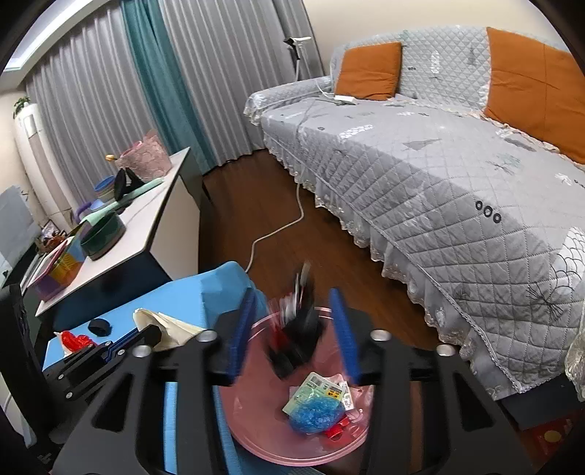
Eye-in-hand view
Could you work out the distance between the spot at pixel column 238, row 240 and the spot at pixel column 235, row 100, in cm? 151.0 centimetres
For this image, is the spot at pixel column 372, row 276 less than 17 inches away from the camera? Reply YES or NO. NO
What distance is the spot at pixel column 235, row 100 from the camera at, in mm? 1753 millimetres
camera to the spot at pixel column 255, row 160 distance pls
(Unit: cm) 190.8 centimetres
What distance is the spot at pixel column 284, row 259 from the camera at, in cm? 86.5 centimetres
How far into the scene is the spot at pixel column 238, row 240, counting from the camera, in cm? 104.2 centimetres
